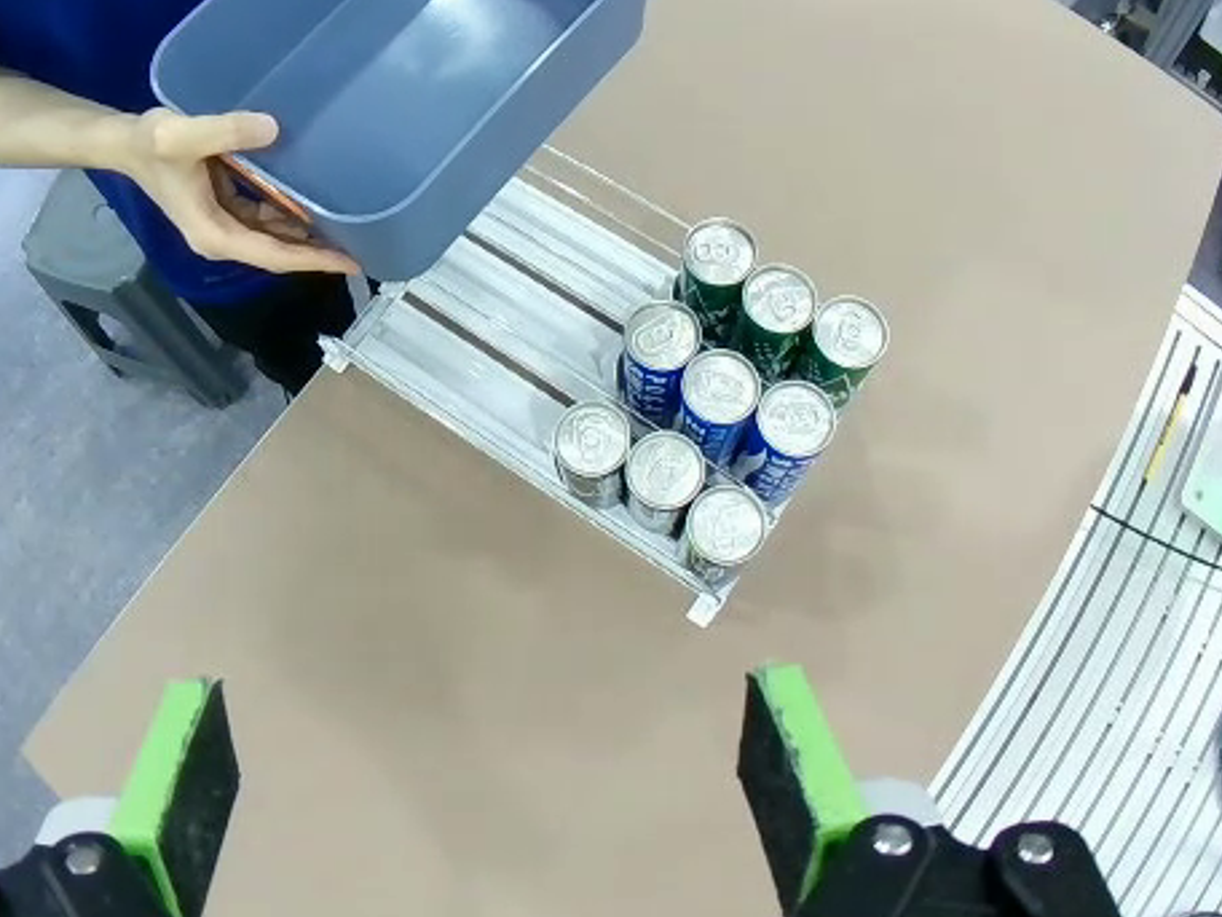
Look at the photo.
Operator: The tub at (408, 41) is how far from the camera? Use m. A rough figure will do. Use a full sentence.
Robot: The tub at (408, 41) is at a depth of 0.62 m.
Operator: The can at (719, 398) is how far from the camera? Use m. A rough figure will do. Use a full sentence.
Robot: The can at (719, 398) is at a depth of 0.61 m.
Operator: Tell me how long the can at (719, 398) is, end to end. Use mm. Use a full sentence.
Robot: The estimated length of the can at (719, 398) is 69 mm.
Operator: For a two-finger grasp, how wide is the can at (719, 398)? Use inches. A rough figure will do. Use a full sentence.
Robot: The can at (719, 398) has a width of 2 in.
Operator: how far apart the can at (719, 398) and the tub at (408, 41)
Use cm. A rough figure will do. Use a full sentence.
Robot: The vector from the can at (719, 398) to the tub at (408, 41) has a length of 31 cm.
